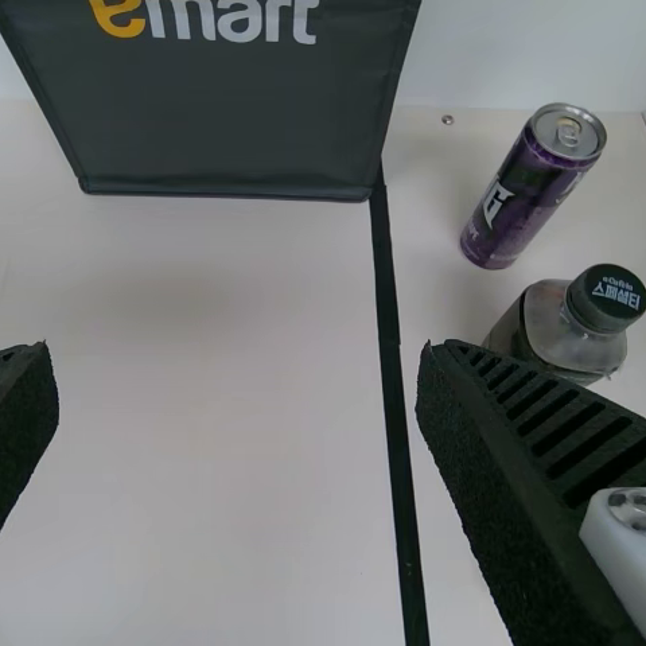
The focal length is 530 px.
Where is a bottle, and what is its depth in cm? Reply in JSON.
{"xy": [565, 326], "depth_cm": 32.6}
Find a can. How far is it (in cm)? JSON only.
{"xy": [560, 144], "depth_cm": 37.6}
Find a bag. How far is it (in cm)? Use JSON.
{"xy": [191, 97], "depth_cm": 41.9}
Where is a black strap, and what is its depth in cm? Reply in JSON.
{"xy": [380, 228], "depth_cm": 52.2}
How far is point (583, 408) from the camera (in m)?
0.08
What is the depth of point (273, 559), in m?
0.39
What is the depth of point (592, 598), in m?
0.06
